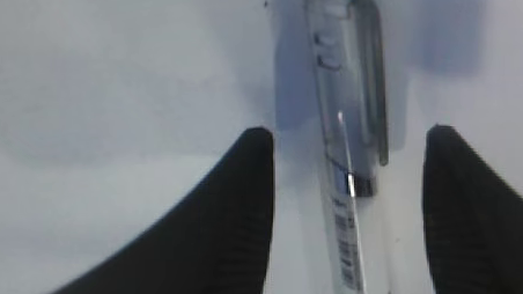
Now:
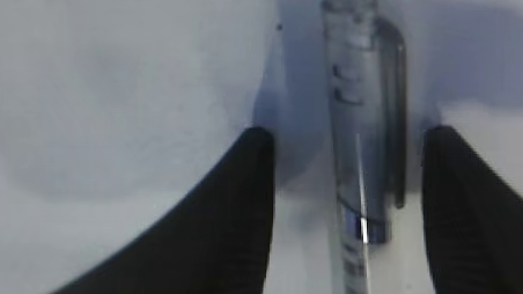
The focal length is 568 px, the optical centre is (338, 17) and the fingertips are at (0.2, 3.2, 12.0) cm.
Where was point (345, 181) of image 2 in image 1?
[332, 140]
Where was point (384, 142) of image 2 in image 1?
[365, 102]
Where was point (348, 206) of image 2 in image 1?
[336, 164]
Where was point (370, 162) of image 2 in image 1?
[353, 122]
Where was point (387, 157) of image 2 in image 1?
[368, 116]
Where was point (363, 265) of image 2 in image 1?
[352, 217]
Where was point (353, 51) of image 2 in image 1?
[331, 20]
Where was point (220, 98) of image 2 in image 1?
[217, 70]
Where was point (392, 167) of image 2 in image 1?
[374, 126]
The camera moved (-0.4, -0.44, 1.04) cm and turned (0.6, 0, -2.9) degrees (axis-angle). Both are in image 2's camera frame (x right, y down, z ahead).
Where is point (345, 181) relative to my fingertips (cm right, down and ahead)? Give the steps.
Same point in image 1: (332, 140)
Lens distortion: small
Without the rotation = (332, 140) rotated by (-0.6, 0, 2.9) degrees = (326, 146)
Parallax in y = 146 - 181 = -35 px
Pixels from centre = 146 - 17 = 129 px
Depth = (focal length × move down - pixels from centre × move ahead) / parallax = (568 × (-0.44) - 129 × 1.04) / (-35) = (-249.92 - 134.16) / (-35) = -384.08 / (-35) = 11.0 cm
Right of the camera = (x - centre x) × depth / focal length = (345 - 338) × 11.0 / 568 = 0.1 cm
Down from the camera = (y - centre y) × depth / focal length = (181 - 17) × 11.0 / 568 = 3.2 cm
Offset = (right, down, depth) - fingertips = (0.1, 3.2, 11.0) - (0.2, 3.2, 12.0) = (-0.1, 0.0, -1.0) cm
Between the fingers? yes
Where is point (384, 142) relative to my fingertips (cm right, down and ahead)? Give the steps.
Same point in image 1: (365, 102)
Lens distortion: small
Without the rotation = (365, 102) rotated by (-0.6, 0, 2.9) degrees = (361, 109)
Parallax in y = 109 - 142 = -33 px
Pixels from centre = 109 - 17 = 92 px
Depth = (focal length × move down - pixels from centre × move ahead) / parallax = (568 × (-0.44) - 92 × 1.04) / (-33) = (-249.92 - 95.68) / (-33) = -345.6 / (-33) = 10.5 cm
Right of the camera = (x - centre x) × depth / focal length = (384 - 338) × 10.5 / 568 = 0.9 cm
Down from the camera = (y - centre y) × depth / focal length = (142 - 17) × 10.5 / 568 = 2.3 cm
Offset = (right, down, depth) - fingertips = (0.9, 2.3, 10.5) - (0.2, 3.2, 12.0) = (0.7, -0.9, -1.5) cm
Between the fingers? maybe
